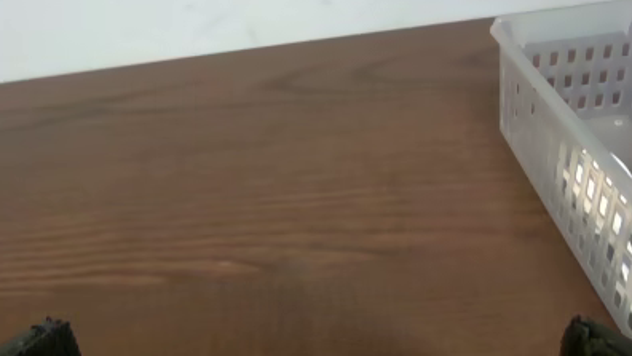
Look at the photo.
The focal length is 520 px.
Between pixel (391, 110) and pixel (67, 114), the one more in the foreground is pixel (391, 110).
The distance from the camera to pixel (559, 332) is 10.7 inches.
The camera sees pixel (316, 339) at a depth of 11.2 inches.
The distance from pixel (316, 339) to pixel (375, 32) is 16.3 inches.
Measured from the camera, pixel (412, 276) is 12.2 inches away.
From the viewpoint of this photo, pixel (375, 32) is 23.7 inches away.
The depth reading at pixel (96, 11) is 22.6 inches.
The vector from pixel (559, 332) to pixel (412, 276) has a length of 3.3 inches.
